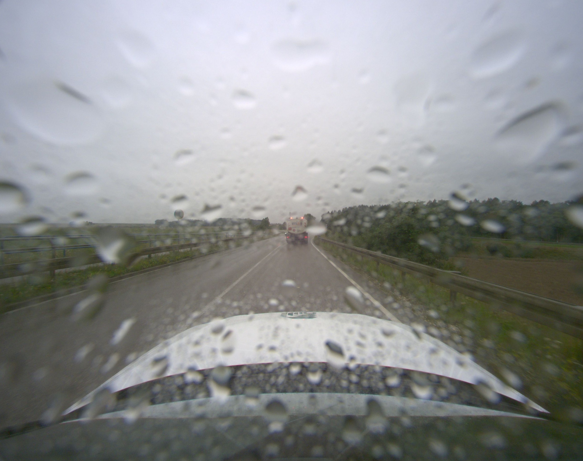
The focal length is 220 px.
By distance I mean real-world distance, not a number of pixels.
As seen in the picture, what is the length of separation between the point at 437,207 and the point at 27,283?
1776cm

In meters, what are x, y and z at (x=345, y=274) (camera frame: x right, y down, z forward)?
(1.69, 1.52, 7.37)

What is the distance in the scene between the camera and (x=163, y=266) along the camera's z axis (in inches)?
368

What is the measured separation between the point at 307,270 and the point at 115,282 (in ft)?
20.7

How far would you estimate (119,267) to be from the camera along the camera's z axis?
789 cm

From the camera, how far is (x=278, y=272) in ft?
26.1

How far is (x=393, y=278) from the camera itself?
6699mm

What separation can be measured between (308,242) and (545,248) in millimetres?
103498

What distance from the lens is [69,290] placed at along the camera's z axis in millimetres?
5594

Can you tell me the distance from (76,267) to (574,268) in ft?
306

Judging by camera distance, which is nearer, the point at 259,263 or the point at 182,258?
the point at 259,263

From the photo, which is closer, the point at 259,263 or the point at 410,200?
the point at 259,263

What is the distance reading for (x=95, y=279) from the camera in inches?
257

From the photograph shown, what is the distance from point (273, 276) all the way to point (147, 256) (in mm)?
6582

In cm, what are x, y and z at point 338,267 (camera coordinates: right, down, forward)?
(176, 151, 883)

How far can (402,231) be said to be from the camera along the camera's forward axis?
14.3 meters

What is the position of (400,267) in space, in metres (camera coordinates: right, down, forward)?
(2.71, 0.97, 5.63)

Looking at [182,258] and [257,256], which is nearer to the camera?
[182,258]

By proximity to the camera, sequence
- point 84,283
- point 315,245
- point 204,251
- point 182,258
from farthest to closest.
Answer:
1. point 315,245
2. point 204,251
3. point 182,258
4. point 84,283

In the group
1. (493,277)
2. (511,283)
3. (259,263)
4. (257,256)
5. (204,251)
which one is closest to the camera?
(259,263)

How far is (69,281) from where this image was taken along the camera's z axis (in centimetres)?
603

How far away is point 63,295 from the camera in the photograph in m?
5.36

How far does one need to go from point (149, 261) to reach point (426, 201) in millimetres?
16362
